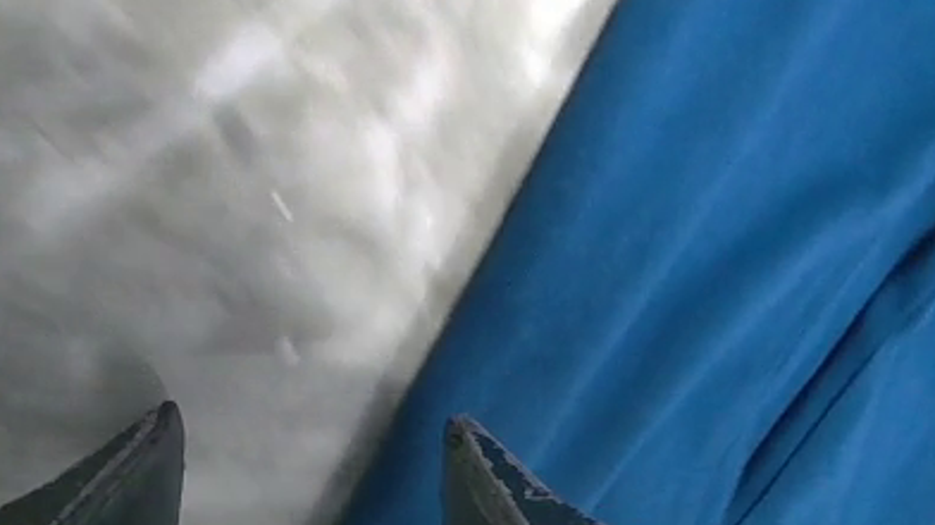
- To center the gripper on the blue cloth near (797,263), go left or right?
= right
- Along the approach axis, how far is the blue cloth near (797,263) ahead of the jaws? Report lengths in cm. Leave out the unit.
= 5.3
